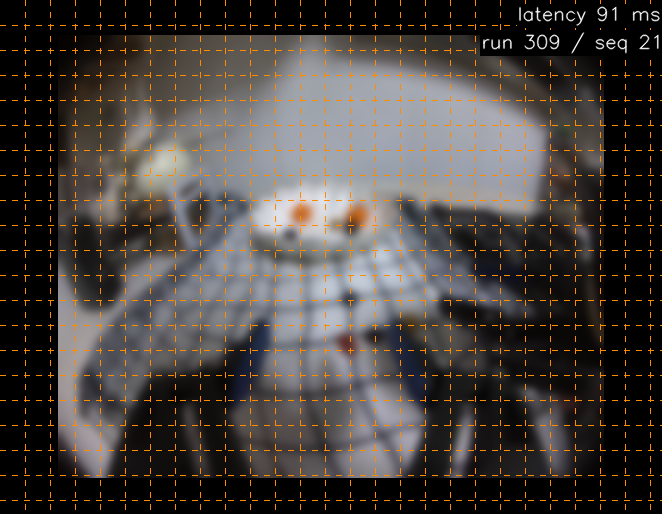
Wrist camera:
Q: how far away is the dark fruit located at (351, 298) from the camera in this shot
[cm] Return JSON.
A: {"estimate_cm": 27.0}
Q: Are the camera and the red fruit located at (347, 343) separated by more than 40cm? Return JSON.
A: {"estimate": false}
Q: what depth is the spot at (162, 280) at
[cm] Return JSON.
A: {"estimate_cm": 31.2}
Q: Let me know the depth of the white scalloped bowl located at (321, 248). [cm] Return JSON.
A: {"estimate_cm": 29.6}
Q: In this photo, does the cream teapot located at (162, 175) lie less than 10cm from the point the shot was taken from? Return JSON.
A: {"estimate": false}
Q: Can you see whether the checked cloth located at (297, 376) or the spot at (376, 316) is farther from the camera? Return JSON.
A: {"estimate": "spot at (376, 316)"}
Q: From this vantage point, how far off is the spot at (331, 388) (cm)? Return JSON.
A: {"estimate_cm": 18.8}
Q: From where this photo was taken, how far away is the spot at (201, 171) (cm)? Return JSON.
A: {"estimate_cm": 39.3}
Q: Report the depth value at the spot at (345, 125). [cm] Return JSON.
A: {"estimate_cm": 42.3}
